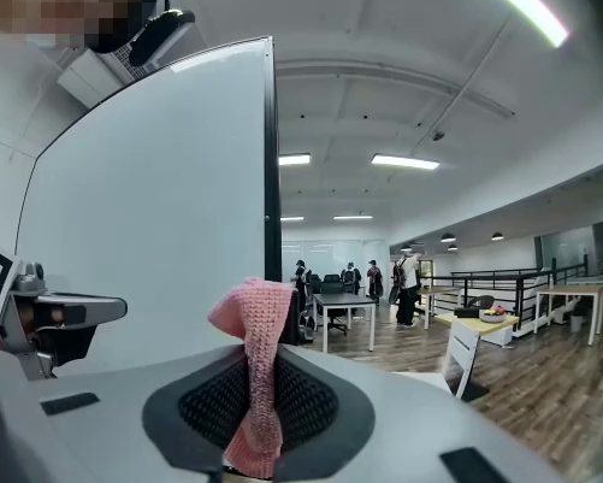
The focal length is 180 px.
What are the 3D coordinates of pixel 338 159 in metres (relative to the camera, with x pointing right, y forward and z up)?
(0.819, 3.771, 1.727)

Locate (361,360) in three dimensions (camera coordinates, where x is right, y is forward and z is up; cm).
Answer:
(83.8, 208.8, -151.7)

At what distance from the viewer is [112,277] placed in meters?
0.212

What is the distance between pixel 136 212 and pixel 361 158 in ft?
13.755

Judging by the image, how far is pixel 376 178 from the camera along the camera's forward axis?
446.5 centimetres

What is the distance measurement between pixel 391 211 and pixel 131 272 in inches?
219.98

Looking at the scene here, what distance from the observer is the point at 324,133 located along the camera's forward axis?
3006mm

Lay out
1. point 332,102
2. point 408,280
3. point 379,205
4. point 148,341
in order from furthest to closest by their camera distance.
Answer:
point 379,205 > point 408,280 > point 332,102 > point 148,341

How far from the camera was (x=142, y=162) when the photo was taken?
248 millimetres

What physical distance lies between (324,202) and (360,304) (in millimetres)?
3031

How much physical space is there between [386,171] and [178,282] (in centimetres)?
477.6

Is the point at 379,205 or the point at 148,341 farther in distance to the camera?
the point at 379,205

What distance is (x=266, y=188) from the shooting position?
0.780ft

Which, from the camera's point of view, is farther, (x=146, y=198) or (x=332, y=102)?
(x=332, y=102)

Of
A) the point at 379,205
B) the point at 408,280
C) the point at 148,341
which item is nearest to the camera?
the point at 148,341

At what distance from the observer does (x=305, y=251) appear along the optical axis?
4446mm

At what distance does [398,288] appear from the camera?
361.2 cm

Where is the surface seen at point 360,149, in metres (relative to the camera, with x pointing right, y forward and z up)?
(1.202, 3.465, 1.804)

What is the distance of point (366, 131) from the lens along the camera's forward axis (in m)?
2.973

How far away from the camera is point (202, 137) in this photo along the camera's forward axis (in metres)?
0.259

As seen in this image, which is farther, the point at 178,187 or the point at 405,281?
the point at 405,281

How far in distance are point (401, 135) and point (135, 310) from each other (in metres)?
4.025

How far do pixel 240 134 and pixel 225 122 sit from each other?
0.044 m
